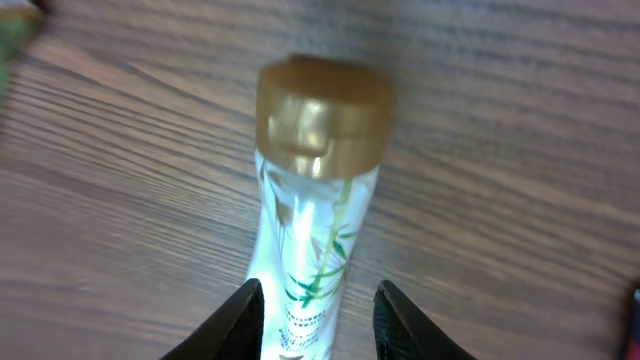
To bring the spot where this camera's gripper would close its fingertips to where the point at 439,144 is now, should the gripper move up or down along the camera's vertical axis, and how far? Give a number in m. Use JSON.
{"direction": "up", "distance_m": 0.050}

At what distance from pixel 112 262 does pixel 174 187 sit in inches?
3.10

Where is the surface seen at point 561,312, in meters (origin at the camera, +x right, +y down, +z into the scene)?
(0.134, 0.073, 0.176)

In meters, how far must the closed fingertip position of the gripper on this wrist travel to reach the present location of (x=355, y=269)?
0.090

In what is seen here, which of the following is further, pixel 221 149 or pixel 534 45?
pixel 221 149

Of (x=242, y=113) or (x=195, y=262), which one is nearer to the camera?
(x=242, y=113)

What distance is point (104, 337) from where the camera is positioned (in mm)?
240

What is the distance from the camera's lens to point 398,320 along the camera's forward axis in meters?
0.069

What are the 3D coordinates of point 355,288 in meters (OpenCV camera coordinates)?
(0.022, 0.063, 0.187)

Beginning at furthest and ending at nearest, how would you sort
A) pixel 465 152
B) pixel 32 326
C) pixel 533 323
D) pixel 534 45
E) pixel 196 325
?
pixel 32 326
pixel 196 325
pixel 533 323
pixel 465 152
pixel 534 45

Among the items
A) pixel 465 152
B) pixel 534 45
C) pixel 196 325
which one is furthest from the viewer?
pixel 196 325

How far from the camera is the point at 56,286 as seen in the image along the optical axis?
22.1cm

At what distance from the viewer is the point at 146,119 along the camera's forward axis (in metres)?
0.158

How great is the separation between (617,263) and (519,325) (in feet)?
0.193

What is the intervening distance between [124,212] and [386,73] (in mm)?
161

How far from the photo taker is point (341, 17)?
0.128m

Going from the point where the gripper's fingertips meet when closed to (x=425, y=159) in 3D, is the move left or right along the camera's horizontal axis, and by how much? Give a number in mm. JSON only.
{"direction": "right", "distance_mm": 50}

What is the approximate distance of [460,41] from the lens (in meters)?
0.126

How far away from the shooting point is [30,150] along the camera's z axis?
0.573ft

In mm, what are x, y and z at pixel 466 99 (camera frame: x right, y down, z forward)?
(63, -33, 135)

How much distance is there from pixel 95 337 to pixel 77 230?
101 millimetres

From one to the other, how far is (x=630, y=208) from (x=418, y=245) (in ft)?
0.311

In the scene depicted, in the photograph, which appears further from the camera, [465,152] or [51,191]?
[51,191]

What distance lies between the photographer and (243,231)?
0.180 meters

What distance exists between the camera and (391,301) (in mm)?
77

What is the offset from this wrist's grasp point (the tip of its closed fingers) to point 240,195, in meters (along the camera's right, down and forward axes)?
(-0.040, -0.026, 0.075)

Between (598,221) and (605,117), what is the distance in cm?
5.1
